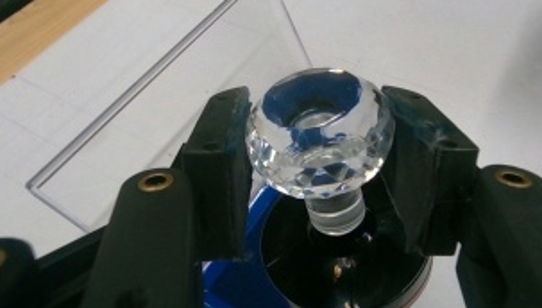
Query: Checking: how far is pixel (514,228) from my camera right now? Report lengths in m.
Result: 0.061
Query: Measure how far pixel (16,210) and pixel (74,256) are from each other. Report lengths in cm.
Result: 19.6
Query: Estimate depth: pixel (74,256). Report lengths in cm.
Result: 7.3
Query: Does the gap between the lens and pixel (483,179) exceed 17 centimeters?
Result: No
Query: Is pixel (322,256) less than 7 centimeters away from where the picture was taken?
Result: No
